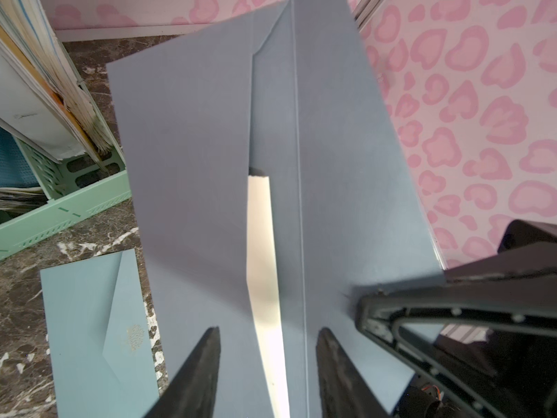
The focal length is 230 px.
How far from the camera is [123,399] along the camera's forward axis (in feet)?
0.984

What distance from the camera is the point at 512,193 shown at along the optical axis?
488 mm

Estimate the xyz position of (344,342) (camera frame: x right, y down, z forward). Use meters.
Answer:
(0.028, 0.054, 0.101)

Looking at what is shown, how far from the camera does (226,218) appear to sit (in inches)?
4.44

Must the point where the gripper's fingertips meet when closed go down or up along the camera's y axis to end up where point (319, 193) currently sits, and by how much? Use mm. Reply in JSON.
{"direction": "up", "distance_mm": 56}

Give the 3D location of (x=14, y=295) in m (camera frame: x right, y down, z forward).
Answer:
(-0.329, 0.101, 0.275)

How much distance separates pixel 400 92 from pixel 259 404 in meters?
0.690

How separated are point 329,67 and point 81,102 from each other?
27.5 centimetres

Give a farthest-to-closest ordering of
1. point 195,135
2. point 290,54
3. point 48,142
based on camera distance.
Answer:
point 48,142
point 195,135
point 290,54

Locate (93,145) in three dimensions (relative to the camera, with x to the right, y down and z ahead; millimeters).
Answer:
(-247, -79, 299)

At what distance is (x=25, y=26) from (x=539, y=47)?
66.1 centimetres

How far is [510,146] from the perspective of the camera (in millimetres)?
469

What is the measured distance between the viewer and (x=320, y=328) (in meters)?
0.104

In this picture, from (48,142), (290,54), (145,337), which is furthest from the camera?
(145,337)

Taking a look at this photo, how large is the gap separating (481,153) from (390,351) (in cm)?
58.8

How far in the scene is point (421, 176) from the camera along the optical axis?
0.626 meters

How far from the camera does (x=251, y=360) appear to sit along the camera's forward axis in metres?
0.116

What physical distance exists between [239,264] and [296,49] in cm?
8.9

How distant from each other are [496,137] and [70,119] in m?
0.696

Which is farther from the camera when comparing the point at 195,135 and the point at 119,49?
the point at 119,49

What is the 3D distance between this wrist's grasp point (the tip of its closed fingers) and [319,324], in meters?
0.024

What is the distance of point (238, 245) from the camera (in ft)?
0.370

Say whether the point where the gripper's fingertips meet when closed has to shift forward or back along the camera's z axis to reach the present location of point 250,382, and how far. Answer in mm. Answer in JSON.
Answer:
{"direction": "forward", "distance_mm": 24}

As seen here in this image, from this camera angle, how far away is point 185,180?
0.120 meters

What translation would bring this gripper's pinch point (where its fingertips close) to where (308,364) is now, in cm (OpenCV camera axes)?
(1.8, 1.7, 1.3)

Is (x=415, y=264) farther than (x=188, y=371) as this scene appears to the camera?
Yes

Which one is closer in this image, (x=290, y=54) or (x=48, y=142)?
(x=290, y=54)
